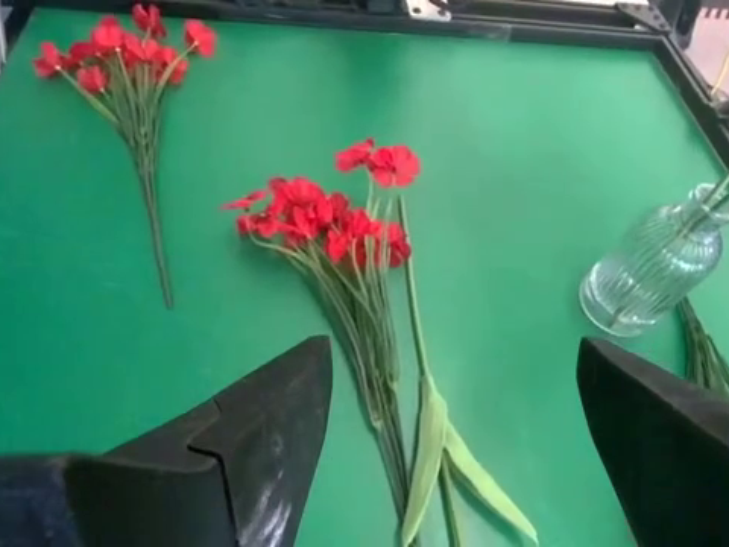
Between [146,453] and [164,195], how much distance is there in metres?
0.39

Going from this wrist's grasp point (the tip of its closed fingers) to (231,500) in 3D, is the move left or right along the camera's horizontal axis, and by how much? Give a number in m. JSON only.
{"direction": "left", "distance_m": 0.037}

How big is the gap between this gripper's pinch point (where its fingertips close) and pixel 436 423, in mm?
221

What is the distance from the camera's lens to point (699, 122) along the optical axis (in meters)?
0.54

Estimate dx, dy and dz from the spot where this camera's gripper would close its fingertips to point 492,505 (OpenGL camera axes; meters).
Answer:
(0.055, -0.119, -0.178)

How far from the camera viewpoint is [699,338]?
363 mm

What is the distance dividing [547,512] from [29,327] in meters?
0.36

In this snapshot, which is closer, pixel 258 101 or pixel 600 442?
pixel 600 442

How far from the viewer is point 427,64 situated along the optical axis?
1.817 ft

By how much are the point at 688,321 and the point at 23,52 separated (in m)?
0.65

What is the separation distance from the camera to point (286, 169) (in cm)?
44.5

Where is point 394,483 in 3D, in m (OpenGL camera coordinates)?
(0.019, -0.130, -0.302)

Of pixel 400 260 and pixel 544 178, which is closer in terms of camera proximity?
pixel 400 260

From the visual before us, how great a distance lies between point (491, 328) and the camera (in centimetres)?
36.8

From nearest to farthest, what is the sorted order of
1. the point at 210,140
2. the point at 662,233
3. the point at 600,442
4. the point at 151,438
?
the point at 151,438 → the point at 600,442 → the point at 662,233 → the point at 210,140

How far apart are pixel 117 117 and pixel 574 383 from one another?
443mm

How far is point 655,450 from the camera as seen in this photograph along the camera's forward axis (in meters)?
0.07

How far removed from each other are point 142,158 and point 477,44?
40.0cm

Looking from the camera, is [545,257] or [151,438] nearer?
[151,438]

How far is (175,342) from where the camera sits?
13.71 inches

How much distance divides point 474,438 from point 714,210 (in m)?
0.21

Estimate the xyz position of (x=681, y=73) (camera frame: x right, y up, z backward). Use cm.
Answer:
(39.1, 24.7, -56.9)

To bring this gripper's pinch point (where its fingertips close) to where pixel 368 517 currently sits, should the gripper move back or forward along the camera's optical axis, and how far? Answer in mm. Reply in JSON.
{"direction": "forward", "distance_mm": 185}

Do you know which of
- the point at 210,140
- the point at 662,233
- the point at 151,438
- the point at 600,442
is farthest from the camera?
the point at 210,140

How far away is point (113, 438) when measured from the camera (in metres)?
0.31

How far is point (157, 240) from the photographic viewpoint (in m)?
0.39

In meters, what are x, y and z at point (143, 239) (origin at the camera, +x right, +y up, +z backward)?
(-0.168, 0.026, -0.395)
